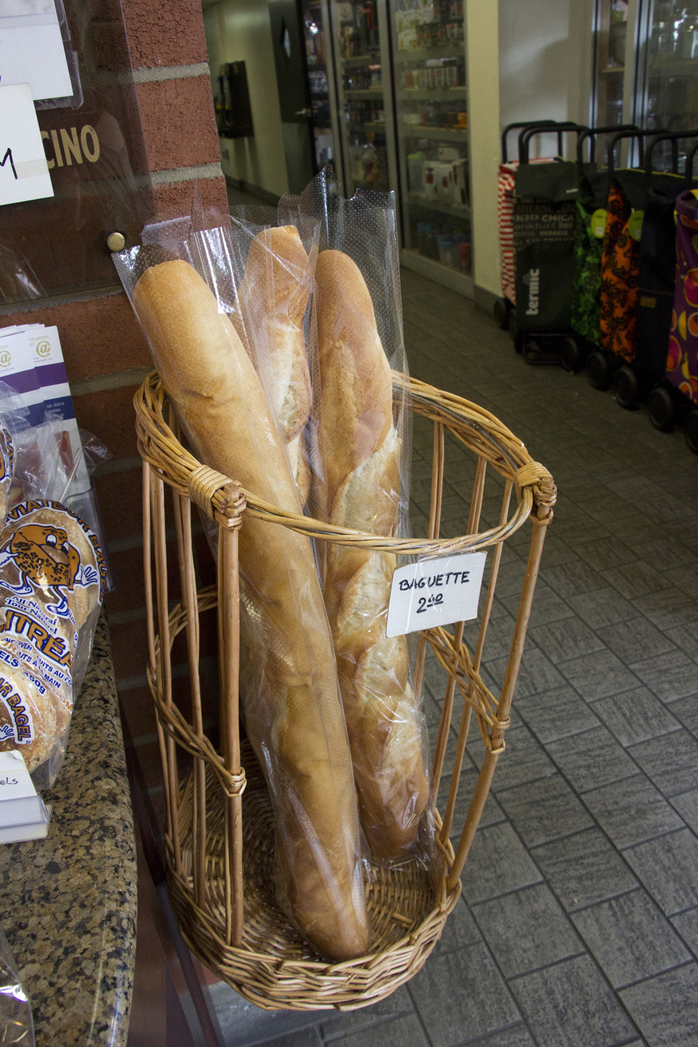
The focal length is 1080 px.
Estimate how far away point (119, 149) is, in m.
0.878
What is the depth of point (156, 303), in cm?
76.1
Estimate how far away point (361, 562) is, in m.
0.853
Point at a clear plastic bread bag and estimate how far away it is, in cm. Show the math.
Position in the image: (267, 583)
Edges: (183, 243), (350, 955)
Span in the image = sqrt((350 - 183)^2 + (955 - 243)^2) = 731 px
Actual span ≈ 54.5 cm
Depth = focal length * actual span / span in the image = 1080 * 54.5 / 731 = 80.5 cm
